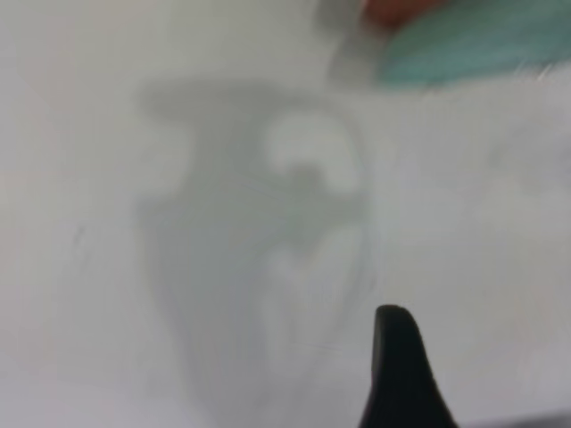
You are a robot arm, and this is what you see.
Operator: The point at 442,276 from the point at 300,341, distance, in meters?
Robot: Approximately 0.122m.
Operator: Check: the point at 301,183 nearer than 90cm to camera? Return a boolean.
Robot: true
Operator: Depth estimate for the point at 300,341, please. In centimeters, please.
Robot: 43.1cm.
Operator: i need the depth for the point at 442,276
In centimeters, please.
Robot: The depth is 42.6cm.
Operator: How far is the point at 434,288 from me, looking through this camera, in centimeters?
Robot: Depth: 42.8cm.
